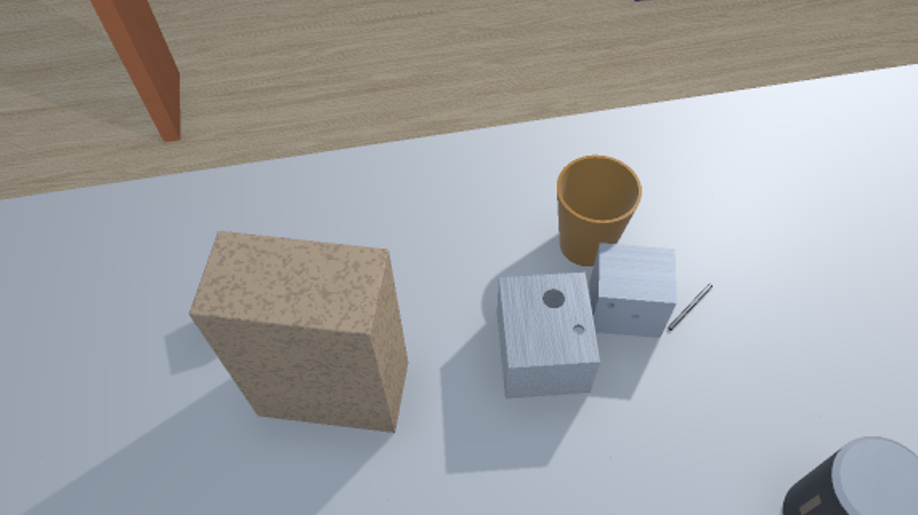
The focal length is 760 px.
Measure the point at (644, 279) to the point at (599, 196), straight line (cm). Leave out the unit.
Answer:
11.8
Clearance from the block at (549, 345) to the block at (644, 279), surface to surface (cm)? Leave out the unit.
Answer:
0.8
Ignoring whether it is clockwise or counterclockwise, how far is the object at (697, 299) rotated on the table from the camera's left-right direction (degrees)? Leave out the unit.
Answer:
46
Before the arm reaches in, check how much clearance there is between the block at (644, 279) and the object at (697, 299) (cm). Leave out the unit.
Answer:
0.7
